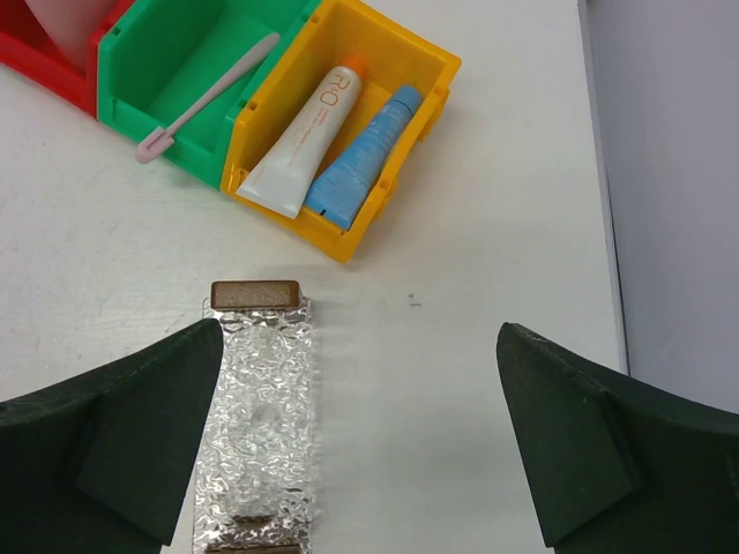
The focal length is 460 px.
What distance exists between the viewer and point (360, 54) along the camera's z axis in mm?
399

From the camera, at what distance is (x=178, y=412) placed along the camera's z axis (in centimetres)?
11.5

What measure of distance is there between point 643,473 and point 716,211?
35.4 cm

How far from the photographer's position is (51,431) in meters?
0.069

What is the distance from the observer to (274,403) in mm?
310

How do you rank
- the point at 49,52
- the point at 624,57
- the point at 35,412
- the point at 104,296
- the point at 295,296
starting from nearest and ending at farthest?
the point at 35,412, the point at 295,296, the point at 104,296, the point at 49,52, the point at 624,57

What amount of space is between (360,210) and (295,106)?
0.121 m

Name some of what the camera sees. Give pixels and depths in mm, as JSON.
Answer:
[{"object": "toothbrush", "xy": [209, 97], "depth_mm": 377}, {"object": "yellow bin", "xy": [295, 226], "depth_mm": 360}, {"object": "white tube", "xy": [295, 162], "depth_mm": 352}, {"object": "blue tube", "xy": [364, 162], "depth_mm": 365}, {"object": "tray", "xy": [260, 428], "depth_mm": 308}, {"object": "green bin", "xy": [163, 52], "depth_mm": 386}]

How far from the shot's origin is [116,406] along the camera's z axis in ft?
0.283

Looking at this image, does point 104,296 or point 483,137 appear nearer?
point 104,296

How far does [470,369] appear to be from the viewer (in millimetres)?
383

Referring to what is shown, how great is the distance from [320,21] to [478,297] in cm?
26.0

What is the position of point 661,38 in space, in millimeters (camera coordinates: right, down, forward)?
(260, -209, 397)

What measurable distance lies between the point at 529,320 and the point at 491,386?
67 mm

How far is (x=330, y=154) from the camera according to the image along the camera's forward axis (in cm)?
40.9

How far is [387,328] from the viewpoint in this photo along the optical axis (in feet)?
1.264

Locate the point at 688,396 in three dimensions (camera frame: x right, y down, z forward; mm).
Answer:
(259, 98, 362)

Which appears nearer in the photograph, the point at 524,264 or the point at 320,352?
the point at 320,352
